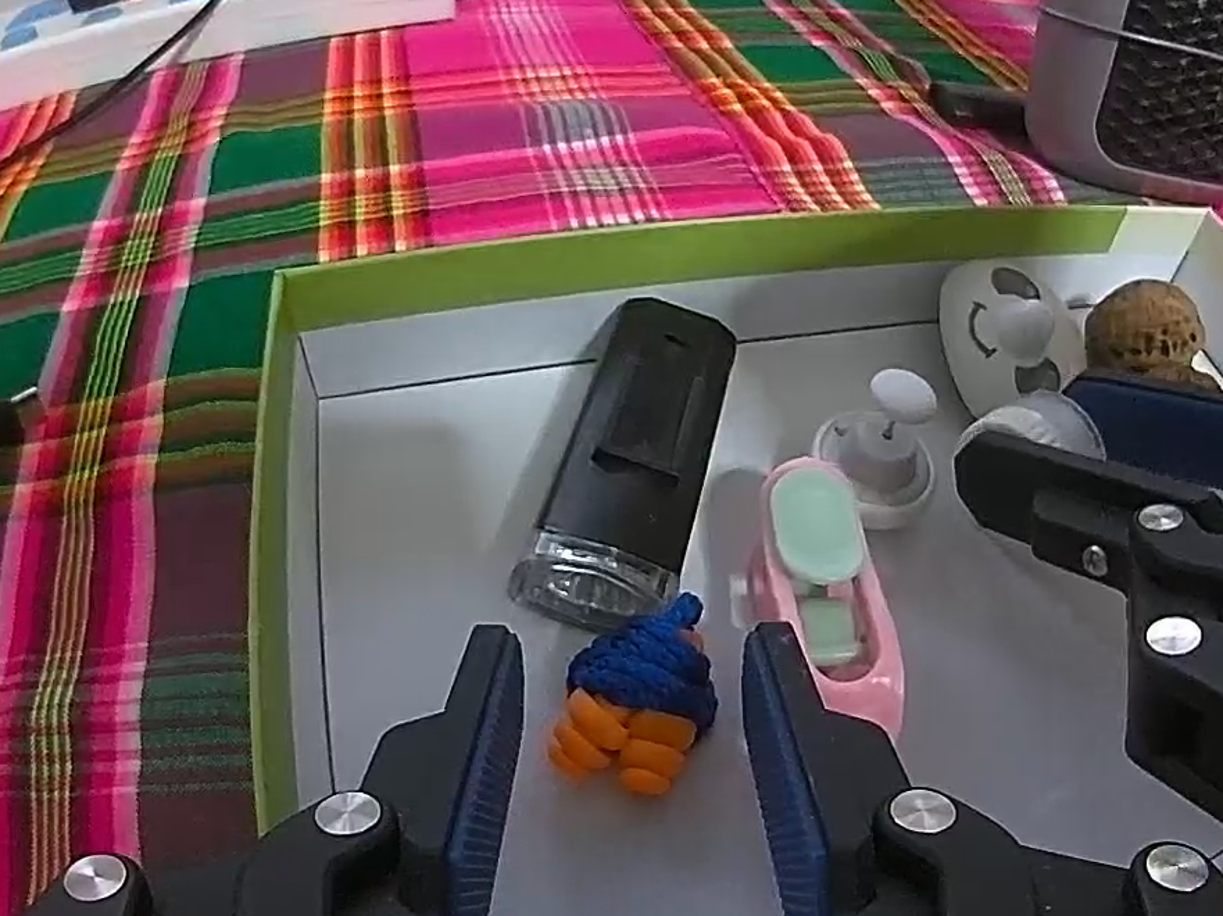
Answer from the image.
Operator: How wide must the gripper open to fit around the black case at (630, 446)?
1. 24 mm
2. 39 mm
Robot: 1. 24 mm
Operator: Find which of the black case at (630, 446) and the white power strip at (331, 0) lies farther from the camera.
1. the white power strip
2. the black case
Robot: 1. the white power strip
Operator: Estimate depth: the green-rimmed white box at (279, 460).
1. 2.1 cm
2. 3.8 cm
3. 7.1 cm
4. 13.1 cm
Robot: 4. 13.1 cm
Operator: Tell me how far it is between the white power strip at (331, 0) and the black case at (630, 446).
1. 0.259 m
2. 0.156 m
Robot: 1. 0.259 m
